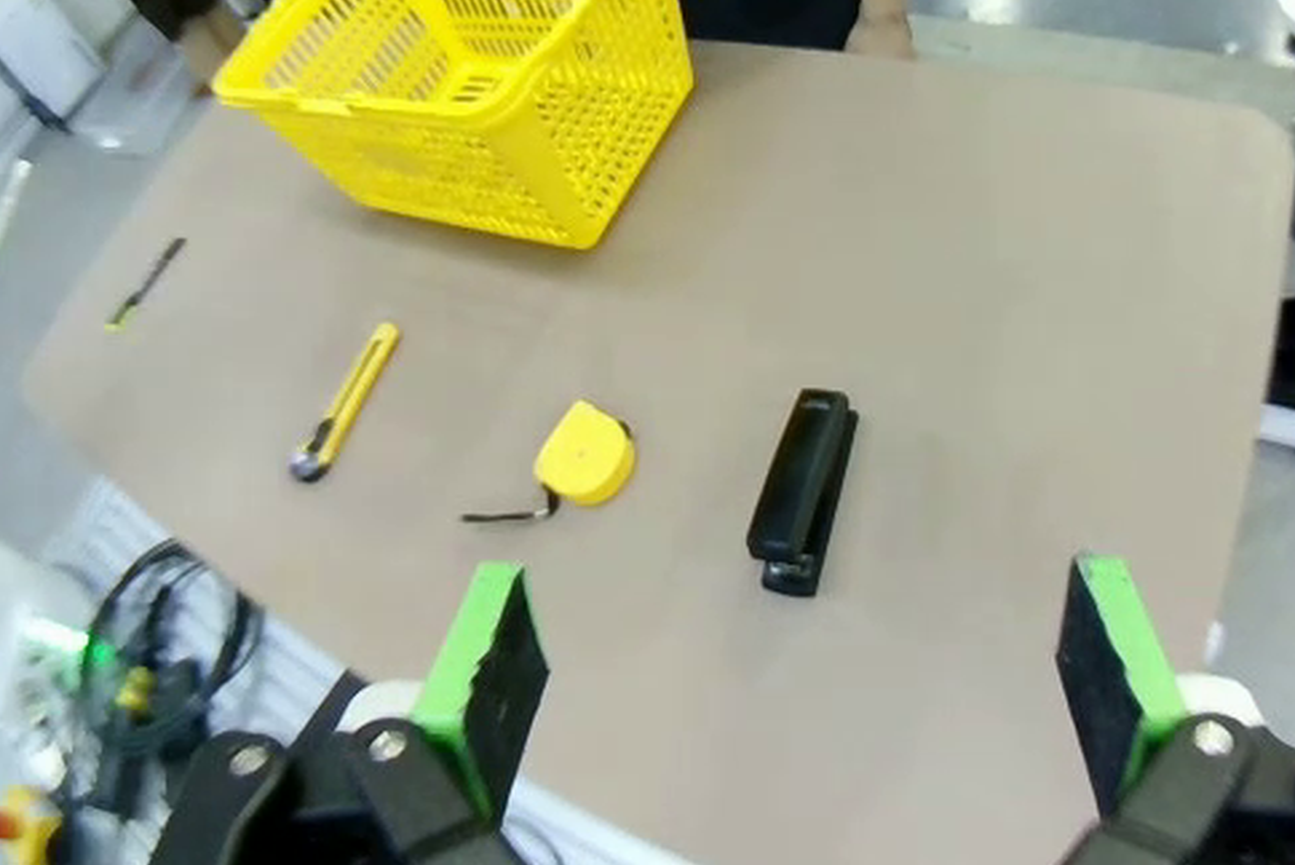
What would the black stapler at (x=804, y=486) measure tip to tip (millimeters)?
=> 118 mm
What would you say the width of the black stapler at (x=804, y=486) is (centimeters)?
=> 4 cm
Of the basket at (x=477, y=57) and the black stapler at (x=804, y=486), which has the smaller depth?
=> The black stapler
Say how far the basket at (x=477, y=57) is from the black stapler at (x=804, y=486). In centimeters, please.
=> 60 cm
